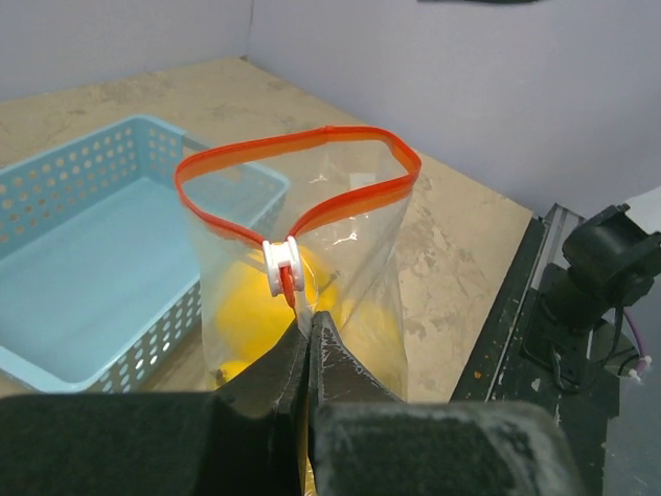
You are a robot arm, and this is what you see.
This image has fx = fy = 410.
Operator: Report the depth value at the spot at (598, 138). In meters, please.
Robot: approx. 0.64 meters
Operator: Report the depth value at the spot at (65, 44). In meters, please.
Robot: approx. 0.61 meters
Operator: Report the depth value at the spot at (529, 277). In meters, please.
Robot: approx. 0.56 meters
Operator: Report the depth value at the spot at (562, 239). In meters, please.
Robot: approx. 0.66 meters
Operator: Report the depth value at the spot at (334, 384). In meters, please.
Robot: approx. 0.08 meters
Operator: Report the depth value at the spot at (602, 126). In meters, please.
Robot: approx. 0.63 meters
